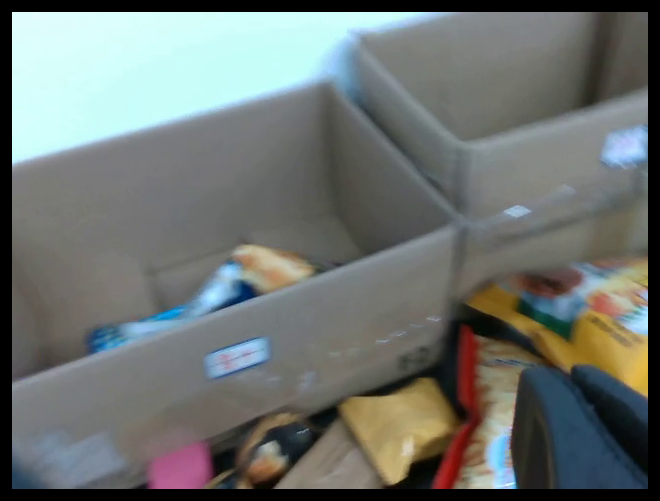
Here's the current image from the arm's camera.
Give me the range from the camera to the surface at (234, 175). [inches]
20.1 inches
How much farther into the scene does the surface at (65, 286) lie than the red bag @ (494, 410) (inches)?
5.1 inches
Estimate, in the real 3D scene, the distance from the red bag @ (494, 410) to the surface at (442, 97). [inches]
11.4 inches
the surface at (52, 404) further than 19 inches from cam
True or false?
false
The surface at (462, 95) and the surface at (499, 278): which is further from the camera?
the surface at (462, 95)
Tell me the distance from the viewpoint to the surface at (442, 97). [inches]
21.4 inches
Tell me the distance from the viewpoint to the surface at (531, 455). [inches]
4.0 inches
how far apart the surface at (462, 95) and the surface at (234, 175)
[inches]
8.7 inches
